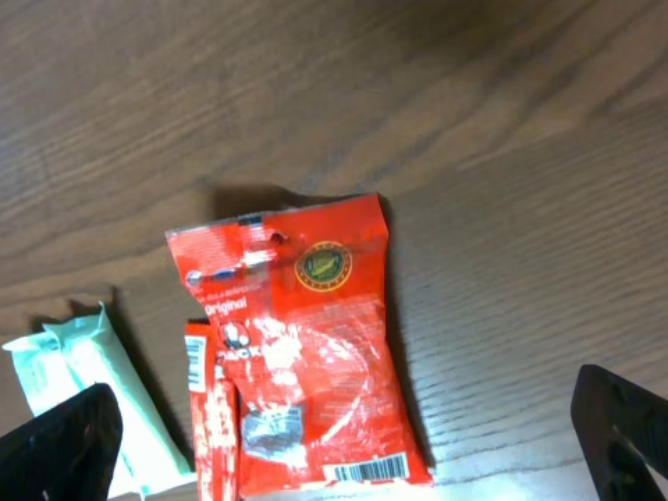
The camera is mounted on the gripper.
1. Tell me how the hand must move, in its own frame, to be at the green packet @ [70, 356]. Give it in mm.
162 millimeters left, then 103 millimeters down, then 148 millimeters forward.
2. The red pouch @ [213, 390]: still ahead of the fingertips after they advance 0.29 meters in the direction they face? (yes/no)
No.
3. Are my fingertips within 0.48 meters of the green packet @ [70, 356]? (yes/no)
Yes.
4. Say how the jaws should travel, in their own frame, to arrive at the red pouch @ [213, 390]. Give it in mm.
73 millimeters left, then 118 millimeters down, then 138 millimeters forward.
